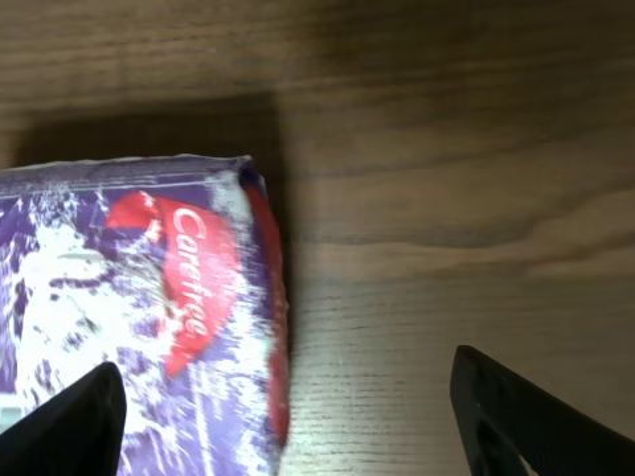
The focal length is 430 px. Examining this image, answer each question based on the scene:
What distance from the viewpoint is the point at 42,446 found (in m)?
0.061

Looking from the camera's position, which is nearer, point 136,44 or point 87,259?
point 87,259

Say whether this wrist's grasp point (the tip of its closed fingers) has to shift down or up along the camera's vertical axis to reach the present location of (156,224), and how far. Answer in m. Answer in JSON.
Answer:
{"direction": "up", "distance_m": 0.039}

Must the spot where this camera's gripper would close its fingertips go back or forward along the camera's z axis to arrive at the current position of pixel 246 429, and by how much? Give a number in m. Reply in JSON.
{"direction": "forward", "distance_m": 0.046}

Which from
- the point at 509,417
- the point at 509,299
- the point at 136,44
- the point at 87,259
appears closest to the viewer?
the point at 509,417

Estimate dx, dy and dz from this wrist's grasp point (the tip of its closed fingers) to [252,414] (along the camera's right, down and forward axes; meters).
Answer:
(-0.012, 0.024, 0.046)

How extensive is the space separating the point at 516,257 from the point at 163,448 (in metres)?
0.160

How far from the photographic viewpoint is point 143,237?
0.128m

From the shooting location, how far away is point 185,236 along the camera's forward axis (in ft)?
0.417

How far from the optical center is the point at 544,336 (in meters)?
0.200

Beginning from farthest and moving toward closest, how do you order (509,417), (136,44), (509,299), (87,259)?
1. (509,299)
2. (136,44)
3. (87,259)
4. (509,417)

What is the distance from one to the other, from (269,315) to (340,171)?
0.250ft

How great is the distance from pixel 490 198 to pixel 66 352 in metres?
0.173

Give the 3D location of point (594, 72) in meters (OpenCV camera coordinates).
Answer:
(0.108, -0.065, 0.178)

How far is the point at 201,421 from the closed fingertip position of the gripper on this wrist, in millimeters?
59

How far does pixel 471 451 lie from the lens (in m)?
0.090

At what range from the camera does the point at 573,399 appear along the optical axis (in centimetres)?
20.6

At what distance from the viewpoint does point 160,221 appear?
0.416ft

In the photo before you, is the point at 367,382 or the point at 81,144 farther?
the point at 367,382

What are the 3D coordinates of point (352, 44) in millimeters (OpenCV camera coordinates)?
(14, -78, 175)

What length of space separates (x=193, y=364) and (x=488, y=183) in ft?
0.452

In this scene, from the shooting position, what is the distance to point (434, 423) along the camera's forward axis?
0.684 ft

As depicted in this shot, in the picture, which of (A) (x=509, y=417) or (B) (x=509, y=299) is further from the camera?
(B) (x=509, y=299)

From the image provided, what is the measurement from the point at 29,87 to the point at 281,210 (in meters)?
0.123

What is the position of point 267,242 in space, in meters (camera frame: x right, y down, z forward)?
(-0.016, 0.001, 0.138)

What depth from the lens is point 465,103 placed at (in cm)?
18.0

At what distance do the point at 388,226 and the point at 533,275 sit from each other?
0.217 ft
